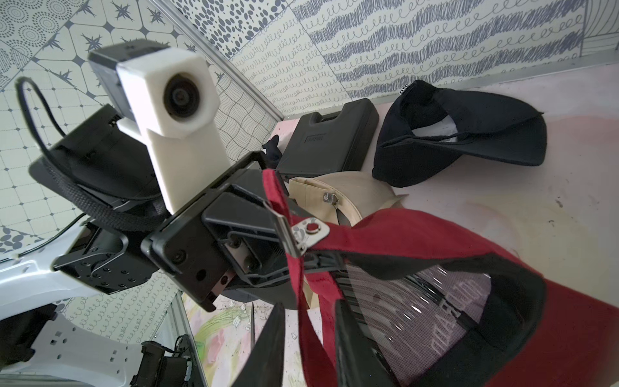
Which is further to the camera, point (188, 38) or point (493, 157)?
point (188, 38)

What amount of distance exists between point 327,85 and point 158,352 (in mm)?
744

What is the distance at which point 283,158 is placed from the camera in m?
0.58

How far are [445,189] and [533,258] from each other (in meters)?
0.12

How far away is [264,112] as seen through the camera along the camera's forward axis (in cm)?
90.2

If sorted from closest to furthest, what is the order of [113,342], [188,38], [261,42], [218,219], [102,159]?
1. [218,219]
2. [102,159]
3. [113,342]
4. [261,42]
5. [188,38]

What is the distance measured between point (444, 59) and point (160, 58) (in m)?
0.48

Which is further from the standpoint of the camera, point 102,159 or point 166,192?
point 102,159

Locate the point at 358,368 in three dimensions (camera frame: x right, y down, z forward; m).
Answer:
(0.015, 0.047, 0.061)

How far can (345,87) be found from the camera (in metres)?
0.59

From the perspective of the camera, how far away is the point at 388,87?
0.52 metres

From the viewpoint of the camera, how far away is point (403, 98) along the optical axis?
1.121ft

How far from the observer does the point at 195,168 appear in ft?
0.45

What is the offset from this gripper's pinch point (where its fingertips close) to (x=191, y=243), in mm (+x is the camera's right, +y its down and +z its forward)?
(-67, -22, 30)

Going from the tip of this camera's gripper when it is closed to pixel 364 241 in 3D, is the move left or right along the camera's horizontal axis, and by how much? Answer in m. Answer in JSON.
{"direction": "right", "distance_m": 0.024}

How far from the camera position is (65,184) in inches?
6.10

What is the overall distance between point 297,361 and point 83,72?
2.703 ft

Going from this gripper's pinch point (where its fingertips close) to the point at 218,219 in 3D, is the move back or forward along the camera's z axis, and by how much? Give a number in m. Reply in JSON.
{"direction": "forward", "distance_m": 0.026}

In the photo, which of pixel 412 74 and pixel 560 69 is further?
pixel 412 74

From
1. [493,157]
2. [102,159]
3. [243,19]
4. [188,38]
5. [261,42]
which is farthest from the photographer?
[188,38]

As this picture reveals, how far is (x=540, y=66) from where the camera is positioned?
33.6 cm

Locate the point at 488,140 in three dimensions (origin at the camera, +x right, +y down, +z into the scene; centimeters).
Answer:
(24.1, -6.0, 28.6)

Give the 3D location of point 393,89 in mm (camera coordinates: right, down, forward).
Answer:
(208, -222, 516)

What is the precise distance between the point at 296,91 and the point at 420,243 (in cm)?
71.2

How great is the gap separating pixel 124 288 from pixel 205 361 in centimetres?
41.6

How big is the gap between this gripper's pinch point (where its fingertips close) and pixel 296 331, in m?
0.35

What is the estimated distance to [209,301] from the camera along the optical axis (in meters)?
0.15
